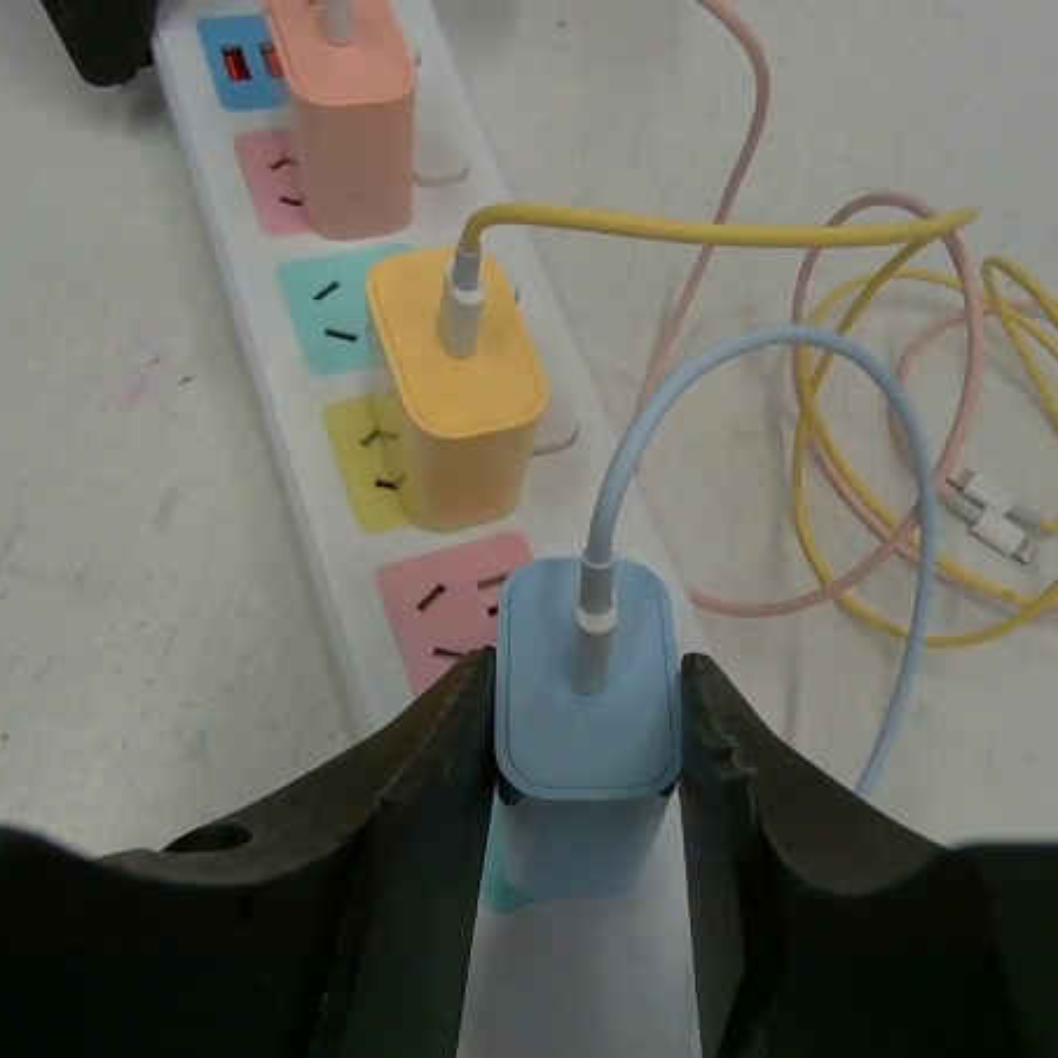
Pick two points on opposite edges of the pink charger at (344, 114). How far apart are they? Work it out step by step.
Actual size ≈ 2.6 cm
Endpoints: (292, 124), (412, 101)
Size in pixels = sqrt((412 - 292)^2 + (124 - 101)^2) = 122 px
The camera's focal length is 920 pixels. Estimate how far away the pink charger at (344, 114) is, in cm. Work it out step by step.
Depth = focal length * actual size / size in pixels = 920 * 2.6 / 122 = 19.6 cm
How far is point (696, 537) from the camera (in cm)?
25.2
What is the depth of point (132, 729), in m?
0.201
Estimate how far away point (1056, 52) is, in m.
0.381
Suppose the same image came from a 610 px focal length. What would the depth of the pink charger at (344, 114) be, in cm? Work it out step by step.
Depth = focal length * actual size / size in pixels = 610 * 2.6 / 122 = 13.0 cm
